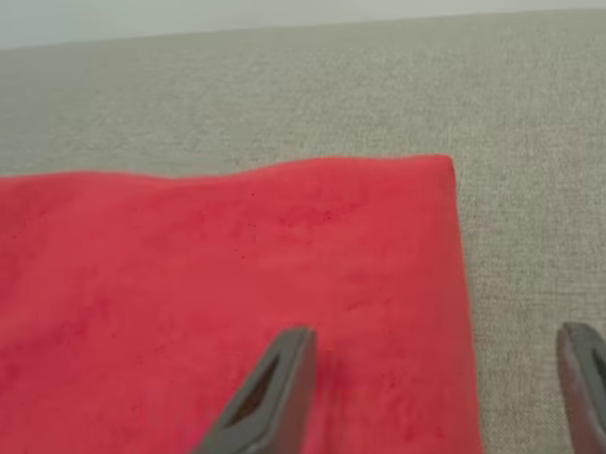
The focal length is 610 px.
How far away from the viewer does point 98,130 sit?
31.8 cm

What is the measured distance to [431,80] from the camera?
0.292 meters

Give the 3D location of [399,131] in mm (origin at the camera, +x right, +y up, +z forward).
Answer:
(40, 39, 257)

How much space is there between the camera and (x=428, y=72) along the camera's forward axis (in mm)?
302

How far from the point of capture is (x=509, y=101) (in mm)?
260

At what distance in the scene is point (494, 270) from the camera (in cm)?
18.1

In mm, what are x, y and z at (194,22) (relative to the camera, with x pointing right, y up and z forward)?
(-90, 180, 617)

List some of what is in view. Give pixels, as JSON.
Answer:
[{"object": "red cloth", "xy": [35, 391]}]

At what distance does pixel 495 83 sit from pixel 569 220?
0.106m

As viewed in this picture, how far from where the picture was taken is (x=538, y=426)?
0.456ft

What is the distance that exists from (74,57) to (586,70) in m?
0.297

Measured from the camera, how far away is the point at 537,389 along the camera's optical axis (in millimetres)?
147

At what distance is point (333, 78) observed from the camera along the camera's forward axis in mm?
316
